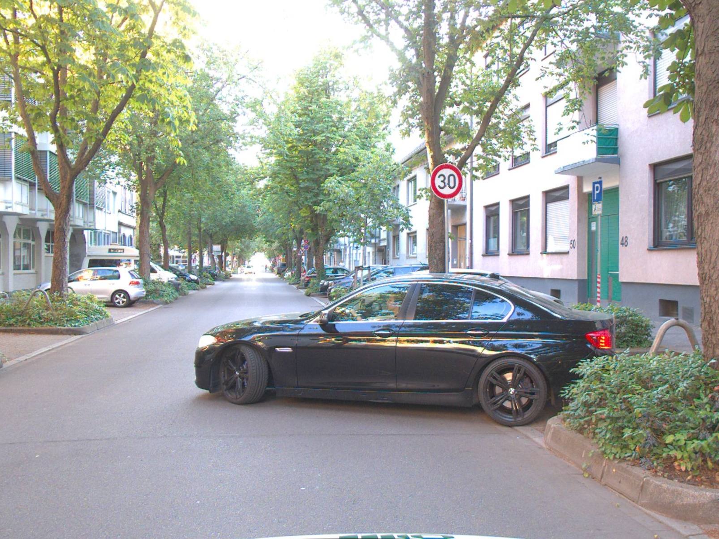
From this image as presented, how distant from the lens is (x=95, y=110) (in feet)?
61.6

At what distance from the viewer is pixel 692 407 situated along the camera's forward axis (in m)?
5.18

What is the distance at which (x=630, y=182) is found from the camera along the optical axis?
59.5 feet

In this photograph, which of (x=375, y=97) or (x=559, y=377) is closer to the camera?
(x=559, y=377)

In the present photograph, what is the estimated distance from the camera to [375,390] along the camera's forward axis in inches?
297

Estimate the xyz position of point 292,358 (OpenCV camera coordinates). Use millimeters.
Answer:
(-722, 912, 7847)

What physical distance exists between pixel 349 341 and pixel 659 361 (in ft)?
10.1

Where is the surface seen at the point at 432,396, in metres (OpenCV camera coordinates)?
(0.75, 1.25, 7.48)

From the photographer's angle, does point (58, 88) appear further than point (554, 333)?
Yes

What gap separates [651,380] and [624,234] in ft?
44.3

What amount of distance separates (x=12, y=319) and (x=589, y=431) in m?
14.7

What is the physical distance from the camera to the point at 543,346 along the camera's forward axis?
727 centimetres

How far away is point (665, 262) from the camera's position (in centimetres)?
1643

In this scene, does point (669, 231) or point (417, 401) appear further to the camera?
point (669, 231)

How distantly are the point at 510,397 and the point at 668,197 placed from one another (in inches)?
473

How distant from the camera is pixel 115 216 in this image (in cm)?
5352

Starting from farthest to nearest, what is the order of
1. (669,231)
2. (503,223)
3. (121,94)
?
(503,223)
(121,94)
(669,231)

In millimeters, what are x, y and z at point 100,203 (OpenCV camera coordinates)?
(-15405, -3731, 43169)

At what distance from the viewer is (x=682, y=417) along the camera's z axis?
5099 mm

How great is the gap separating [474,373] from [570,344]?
985 mm

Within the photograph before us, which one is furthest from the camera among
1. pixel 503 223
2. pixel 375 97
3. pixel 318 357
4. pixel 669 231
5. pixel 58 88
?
pixel 503 223

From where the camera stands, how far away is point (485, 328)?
7.33 m

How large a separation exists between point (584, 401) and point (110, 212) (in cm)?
5036
